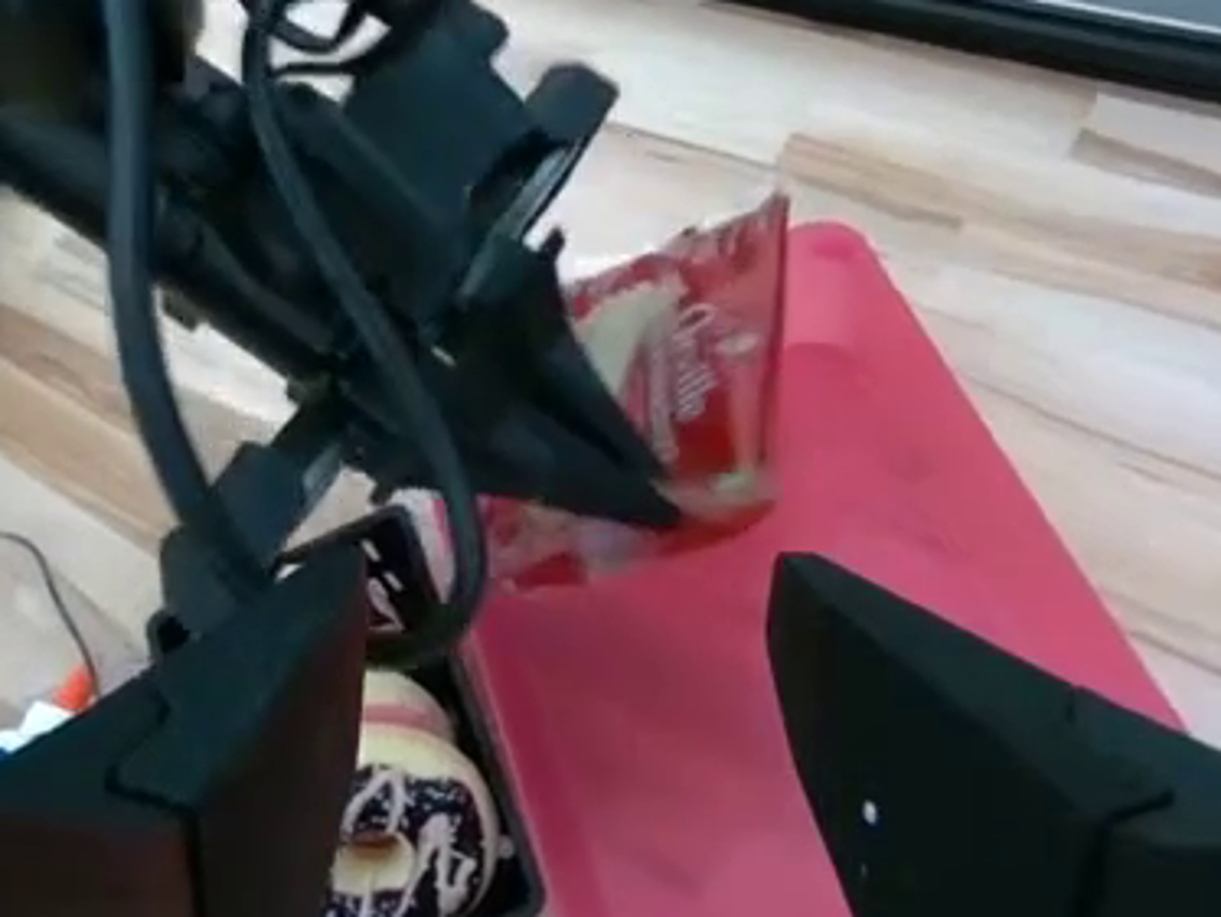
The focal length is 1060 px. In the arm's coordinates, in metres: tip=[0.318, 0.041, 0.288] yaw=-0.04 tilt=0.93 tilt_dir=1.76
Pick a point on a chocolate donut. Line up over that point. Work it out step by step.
Chocolate donut: pixel (416, 863)
Going straight down, the gripper lands at: (766, 906)
Error right in the picture ≈ -0.104 m
Error up in the picture ≈ 0.010 m
Picture right, in the arm's axes = (cos(yaw), sin(yaw)) = (cos(-0.04), sin(-0.04)) = (0.999, -0.040)
Picture up, in the arm's axes = (-sin(yaw), cos(yaw)) = (0.040, 0.999)
Move = error right × picture right + error up × picture up = -0.104 × (0.999, -0.040) + 0.010 × (0.040, 0.999) = (-0.103, 0.014) m
Target = tip + move = (0.318, 0.041) + (-0.103, 0.014) = (0.215, 0.055) m
Distance to move = √((-0.103)² + 0.014²) = 0.104 m
Lined up to begin with (within 0.02 m)? 0.104 ≥ 0.02, so no
